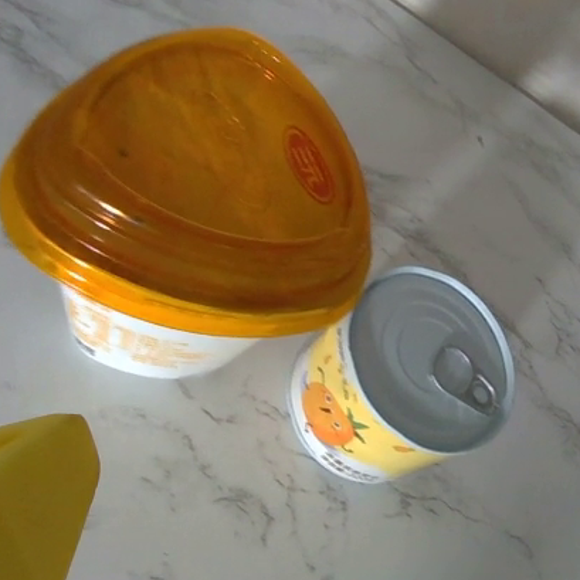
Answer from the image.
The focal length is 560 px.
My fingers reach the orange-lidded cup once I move 4.9cm to the left, 2.2cm up and 6.7cm forward.
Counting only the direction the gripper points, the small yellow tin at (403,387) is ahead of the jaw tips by 8.5cm.
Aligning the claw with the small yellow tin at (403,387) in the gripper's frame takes 1.0cm to the right and 6.0cm down.
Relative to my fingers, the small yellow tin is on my right.
